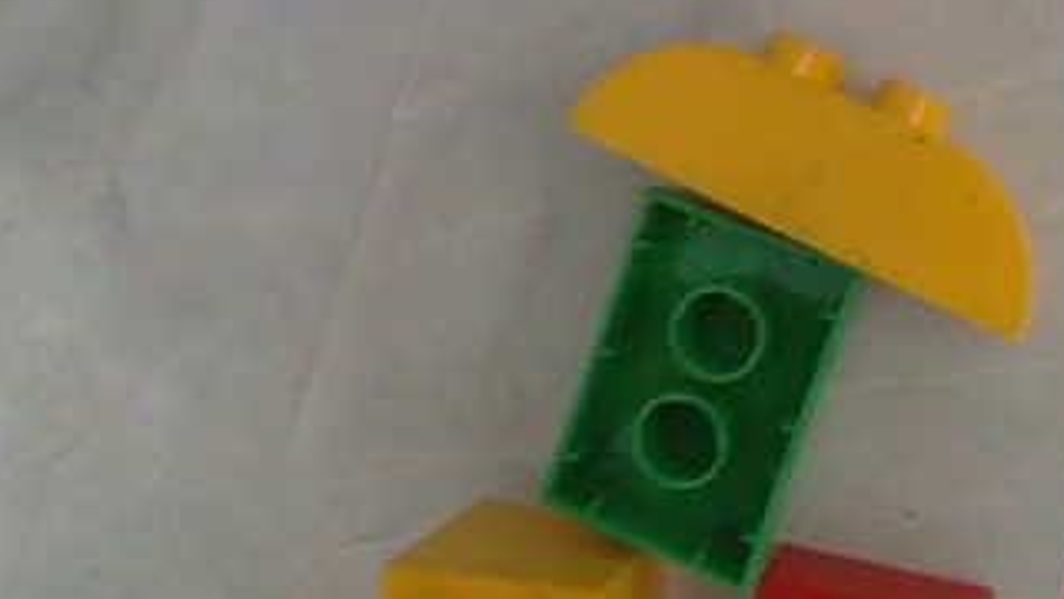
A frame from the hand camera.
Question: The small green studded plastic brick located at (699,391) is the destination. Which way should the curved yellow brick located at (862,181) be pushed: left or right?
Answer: Left.

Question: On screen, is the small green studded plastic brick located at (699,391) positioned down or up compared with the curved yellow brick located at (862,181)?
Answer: Down.

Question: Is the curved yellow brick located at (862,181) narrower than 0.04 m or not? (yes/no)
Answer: Yes.

